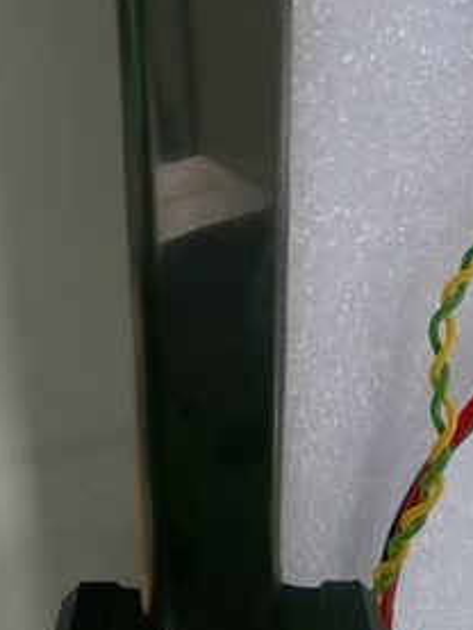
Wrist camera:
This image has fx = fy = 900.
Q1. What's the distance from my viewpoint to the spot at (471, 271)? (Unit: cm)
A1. 13.2cm

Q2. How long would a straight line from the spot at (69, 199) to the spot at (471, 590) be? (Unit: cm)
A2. 10.7cm

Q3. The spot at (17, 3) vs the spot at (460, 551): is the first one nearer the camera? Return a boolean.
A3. True

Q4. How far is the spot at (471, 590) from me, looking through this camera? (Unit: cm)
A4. 17.1cm

